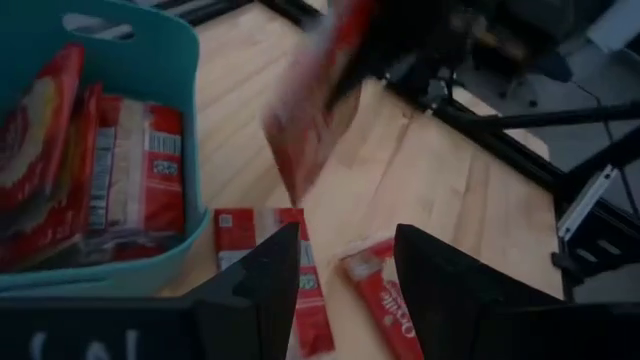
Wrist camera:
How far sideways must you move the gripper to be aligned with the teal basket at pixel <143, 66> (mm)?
left by 212
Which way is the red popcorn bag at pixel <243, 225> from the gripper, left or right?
left
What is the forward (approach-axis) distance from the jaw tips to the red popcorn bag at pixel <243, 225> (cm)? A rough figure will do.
21
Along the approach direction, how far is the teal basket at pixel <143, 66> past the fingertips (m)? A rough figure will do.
0.29
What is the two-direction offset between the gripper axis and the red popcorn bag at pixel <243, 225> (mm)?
left by 94 and down by 105
